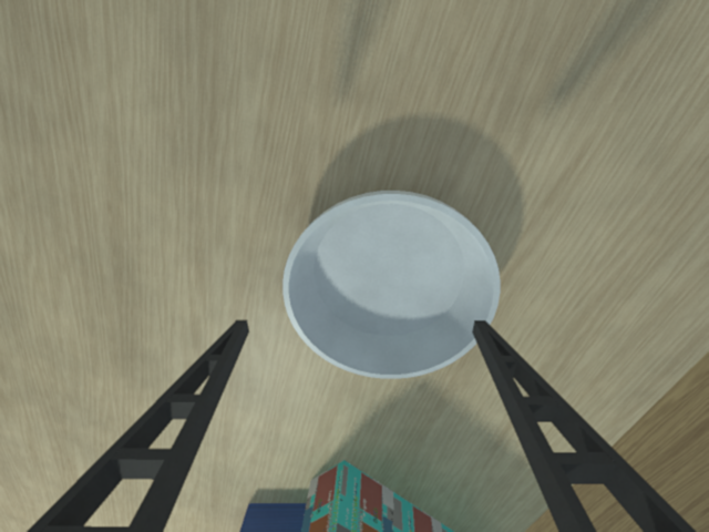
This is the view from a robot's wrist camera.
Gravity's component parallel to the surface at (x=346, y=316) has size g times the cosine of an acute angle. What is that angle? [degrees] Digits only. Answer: 88
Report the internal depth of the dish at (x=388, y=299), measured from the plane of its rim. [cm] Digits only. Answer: 2.7
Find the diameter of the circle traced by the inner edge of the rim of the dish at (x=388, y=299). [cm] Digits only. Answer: 11.4
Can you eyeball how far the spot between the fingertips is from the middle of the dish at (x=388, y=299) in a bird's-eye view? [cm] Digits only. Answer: 2.2
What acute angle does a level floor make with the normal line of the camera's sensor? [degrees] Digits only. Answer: 63
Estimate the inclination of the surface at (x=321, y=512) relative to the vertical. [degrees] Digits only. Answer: 0
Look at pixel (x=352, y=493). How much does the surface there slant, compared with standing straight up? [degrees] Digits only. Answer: 0
